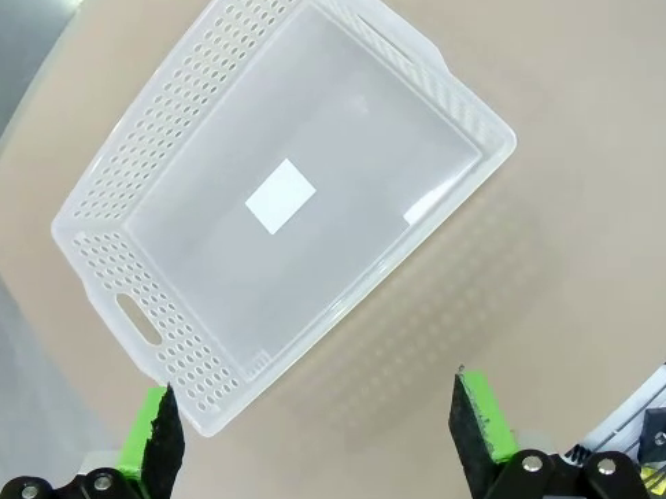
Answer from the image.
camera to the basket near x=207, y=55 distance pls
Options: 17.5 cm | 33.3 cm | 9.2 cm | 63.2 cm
33.3 cm
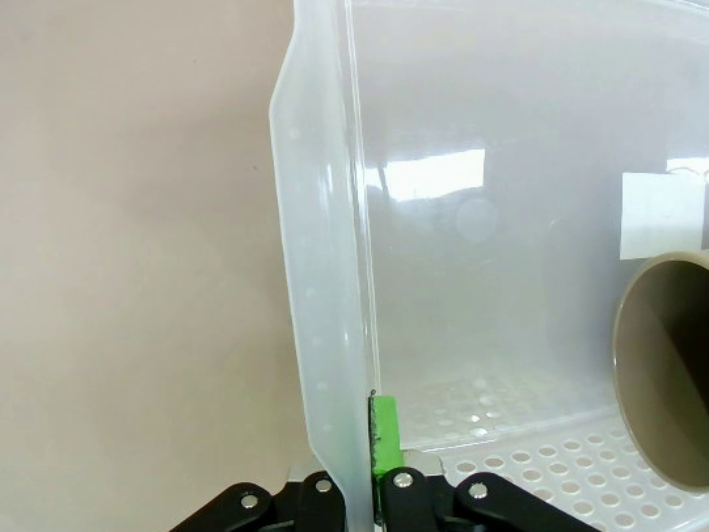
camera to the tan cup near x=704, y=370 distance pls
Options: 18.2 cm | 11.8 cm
18.2 cm
